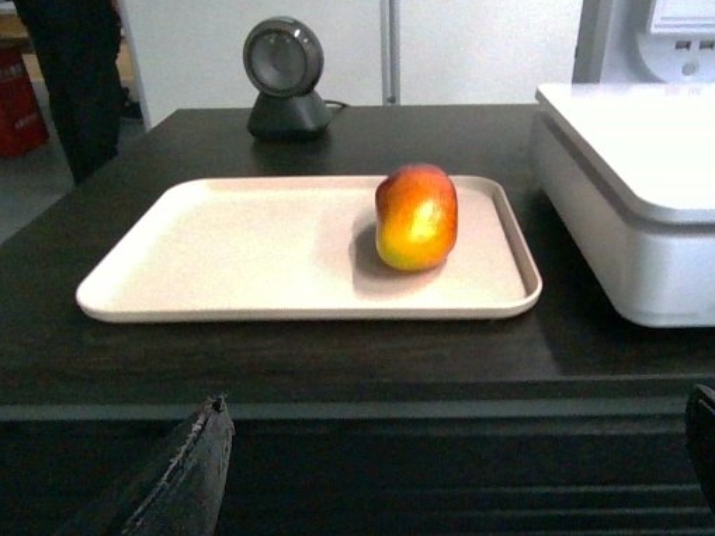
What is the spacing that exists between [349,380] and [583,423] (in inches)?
5.28

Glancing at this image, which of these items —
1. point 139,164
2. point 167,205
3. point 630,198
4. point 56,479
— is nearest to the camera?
point 630,198

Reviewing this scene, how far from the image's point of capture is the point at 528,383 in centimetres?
30.4

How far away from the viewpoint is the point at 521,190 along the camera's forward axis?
1.724ft

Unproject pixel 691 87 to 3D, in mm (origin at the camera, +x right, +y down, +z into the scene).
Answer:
(307, -167, 497)

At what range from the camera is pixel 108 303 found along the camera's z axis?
0.39 m

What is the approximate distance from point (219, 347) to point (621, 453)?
0.24 m

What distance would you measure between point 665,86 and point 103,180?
22.19 inches

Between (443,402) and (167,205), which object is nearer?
(443,402)

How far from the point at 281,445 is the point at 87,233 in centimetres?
28.4

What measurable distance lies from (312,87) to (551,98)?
0.32m

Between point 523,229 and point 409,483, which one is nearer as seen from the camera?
point 409,483

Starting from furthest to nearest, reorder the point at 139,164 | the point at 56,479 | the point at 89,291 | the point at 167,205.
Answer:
1. the point at 139,164
2. the point at 167,205
3. the point at 89,291
4. the point at 56,479

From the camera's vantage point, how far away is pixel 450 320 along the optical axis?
13.99 inches

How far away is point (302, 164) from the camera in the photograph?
626 mm

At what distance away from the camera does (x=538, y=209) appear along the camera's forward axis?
19.05 inches

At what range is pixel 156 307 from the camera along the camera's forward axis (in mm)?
387

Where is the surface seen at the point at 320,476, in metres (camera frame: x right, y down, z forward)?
(-0.021, 0.121, 0.328)

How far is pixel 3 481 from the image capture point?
0.35 meters

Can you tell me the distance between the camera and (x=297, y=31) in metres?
0.66

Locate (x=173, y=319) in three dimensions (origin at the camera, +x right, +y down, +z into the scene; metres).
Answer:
(-0.116, 0.033, 0.369)

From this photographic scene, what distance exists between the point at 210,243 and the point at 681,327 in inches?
13.63
